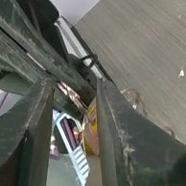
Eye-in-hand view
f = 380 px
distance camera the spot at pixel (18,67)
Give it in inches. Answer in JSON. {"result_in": 6.9}
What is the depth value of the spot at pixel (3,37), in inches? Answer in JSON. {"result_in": 6.9}
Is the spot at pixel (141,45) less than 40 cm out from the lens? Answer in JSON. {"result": false}
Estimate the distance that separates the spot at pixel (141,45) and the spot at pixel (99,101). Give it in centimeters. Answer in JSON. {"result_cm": 56.7}
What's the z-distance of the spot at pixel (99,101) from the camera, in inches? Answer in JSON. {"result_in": 5.6}
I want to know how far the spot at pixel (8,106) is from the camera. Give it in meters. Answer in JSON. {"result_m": 0.865}
